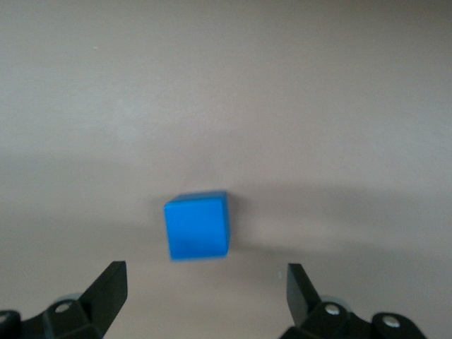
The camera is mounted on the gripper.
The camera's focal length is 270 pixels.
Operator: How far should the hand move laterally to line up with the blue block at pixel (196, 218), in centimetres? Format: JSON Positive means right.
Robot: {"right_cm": -1.4}
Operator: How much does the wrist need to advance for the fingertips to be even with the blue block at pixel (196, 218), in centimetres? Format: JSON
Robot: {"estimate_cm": 6.3}
